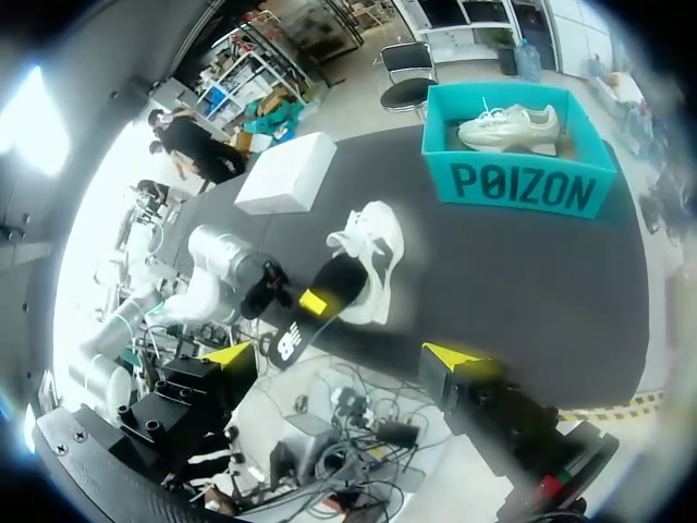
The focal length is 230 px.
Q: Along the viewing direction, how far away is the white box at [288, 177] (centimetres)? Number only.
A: 70.0
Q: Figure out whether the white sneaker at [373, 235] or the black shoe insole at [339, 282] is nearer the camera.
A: black shoe insole
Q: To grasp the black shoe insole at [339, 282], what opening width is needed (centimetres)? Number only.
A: 6.1
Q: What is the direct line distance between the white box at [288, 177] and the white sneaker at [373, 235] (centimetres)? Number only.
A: 40.2
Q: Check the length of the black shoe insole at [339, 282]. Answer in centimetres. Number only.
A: 22.6
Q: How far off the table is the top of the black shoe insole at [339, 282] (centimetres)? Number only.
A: 19.5
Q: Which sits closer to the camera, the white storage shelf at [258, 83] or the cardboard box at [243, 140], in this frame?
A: white storage shelf
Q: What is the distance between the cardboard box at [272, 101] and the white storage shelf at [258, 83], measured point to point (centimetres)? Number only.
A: 48.6
